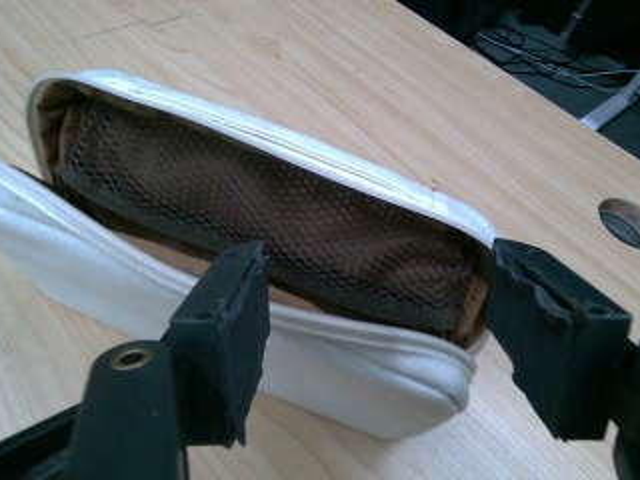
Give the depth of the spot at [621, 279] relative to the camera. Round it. ~29 cm
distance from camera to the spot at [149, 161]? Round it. ~19 cm
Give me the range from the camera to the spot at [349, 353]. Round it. ~13 cm
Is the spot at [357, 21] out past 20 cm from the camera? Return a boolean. true
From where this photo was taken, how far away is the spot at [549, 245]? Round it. ~30 cm
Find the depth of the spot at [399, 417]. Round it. ~16 cm
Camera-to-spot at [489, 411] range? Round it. ~22 cm
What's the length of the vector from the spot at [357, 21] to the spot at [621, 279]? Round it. ~33 cm
